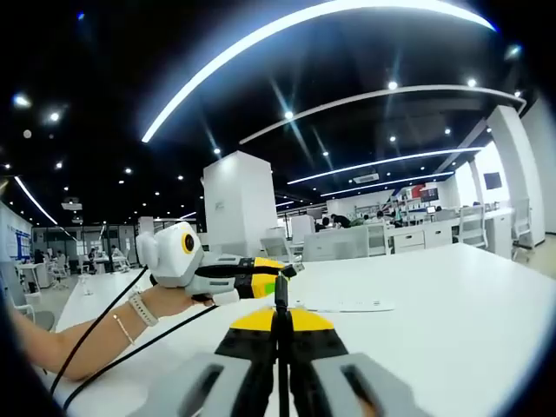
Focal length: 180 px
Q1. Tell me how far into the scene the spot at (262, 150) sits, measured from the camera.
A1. ~392cm

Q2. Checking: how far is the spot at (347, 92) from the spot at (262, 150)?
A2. ~230cm

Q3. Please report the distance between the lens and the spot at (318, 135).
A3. ~344cm

